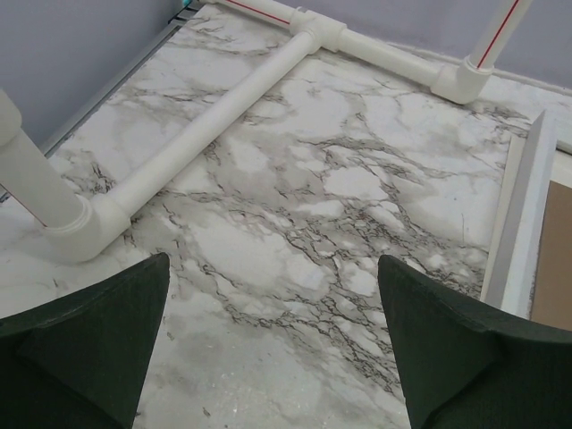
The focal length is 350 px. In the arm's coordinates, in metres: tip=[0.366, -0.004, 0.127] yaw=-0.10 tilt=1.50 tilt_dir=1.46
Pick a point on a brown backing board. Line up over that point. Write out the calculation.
Brown backing board: at (552, 290)
Spot straight below the gripper: (262, 341)
Offset right in the picture ≈ 0.233 m
Offset up in the picture ≈ 0.044 m
Picture right, in the arm's axes = (cos(yaw), sin(yaw)) = (cos(-0.10), sin(-0.10)) = (0.995, -0.100)
Picture up, in the arm's axes = (-sin(yaw), cos(yaw)) = (0.100, 0.995)
Move = offset right × picture right + offset up × picture up = 0.233 × (0.995, -0.100) + 0.044 × (0.100, 0.995) = (0.236, 0.020) m
Goal = tip + move = (0.366, -0.004) + (0.236, 0.020) = (0.602, 0.016) m
Length of the move = √(0.236² + 0.020²) = 0.237 m
Lined up already (within 0.02 m)? 0.237 ≥ 0.02, so no
